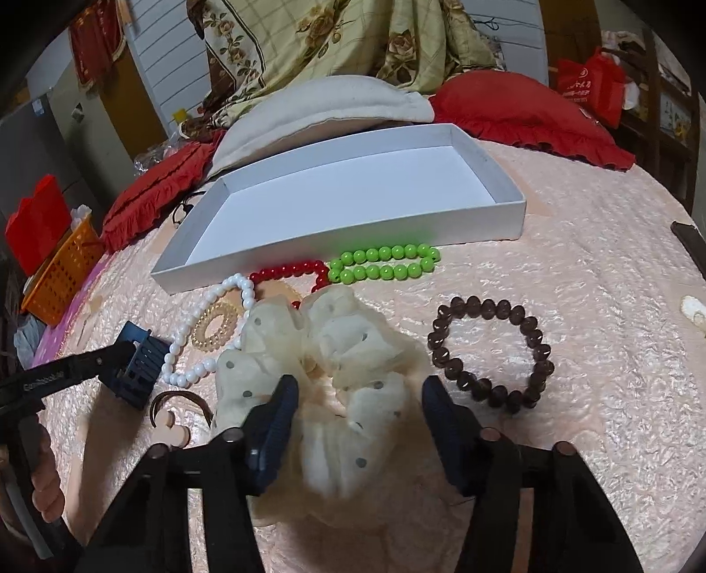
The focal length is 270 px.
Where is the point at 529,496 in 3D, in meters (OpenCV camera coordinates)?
(0.080, 0.084, 0.084)

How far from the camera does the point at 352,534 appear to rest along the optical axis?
0.093m

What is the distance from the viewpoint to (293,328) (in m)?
0.137

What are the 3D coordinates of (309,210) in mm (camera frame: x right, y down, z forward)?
(-46, -103, 258)

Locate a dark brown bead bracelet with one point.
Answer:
[490,353]

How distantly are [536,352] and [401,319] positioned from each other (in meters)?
0.082

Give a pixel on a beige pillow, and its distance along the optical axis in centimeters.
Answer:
(318, 106), 33.6 centimeters

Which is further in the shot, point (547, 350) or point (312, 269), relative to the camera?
point (312, 269)

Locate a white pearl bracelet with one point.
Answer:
(182, 333)

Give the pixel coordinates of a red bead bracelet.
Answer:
[287,271]

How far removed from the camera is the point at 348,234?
0.592ft

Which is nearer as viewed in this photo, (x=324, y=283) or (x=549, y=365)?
(x=549, y=365)

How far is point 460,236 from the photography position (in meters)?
0.180

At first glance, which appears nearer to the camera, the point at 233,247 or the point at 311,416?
the point at 311,416

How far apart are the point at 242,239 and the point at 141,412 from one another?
193 mm

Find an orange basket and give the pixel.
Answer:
(58, 273)

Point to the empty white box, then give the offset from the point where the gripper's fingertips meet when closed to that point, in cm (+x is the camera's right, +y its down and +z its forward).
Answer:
[344,194], offset (-1.2, -15.8, 13.1)

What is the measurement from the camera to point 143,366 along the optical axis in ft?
0.544

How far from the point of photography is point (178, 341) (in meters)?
0.189

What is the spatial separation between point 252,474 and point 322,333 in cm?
7.5

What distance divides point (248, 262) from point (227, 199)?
22.0cm

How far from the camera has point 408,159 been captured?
0.290 meters

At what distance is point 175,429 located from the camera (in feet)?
0.460
